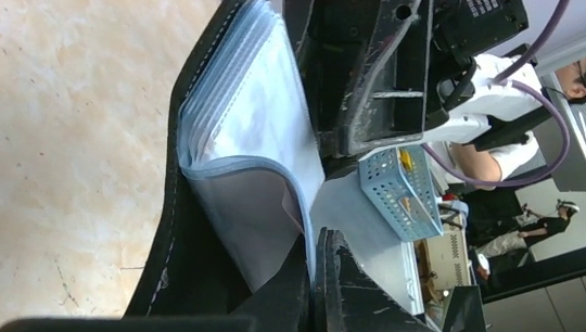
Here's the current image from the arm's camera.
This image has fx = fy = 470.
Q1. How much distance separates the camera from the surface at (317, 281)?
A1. Looks like 0.107 m.

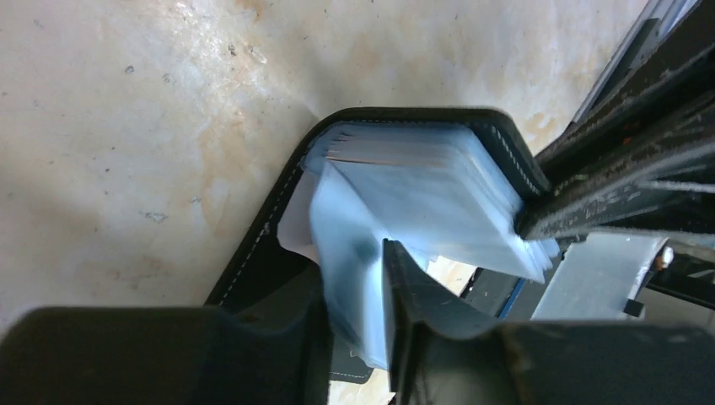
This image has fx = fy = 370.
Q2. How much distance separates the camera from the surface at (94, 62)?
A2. Looks like 0.088 m.

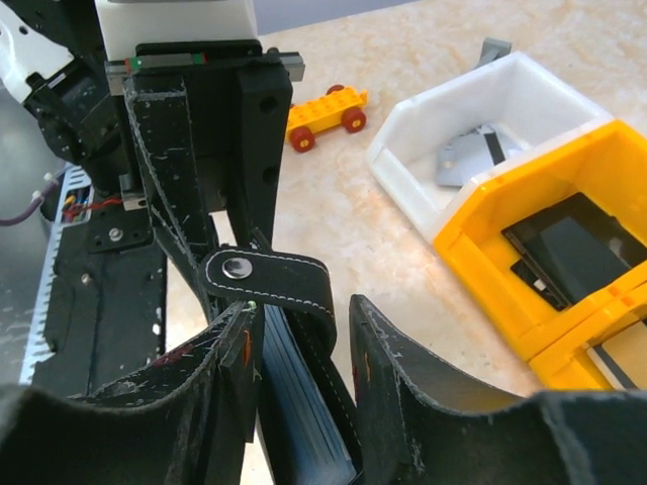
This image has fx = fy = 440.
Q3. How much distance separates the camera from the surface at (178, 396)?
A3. Looks like 0.068 m.

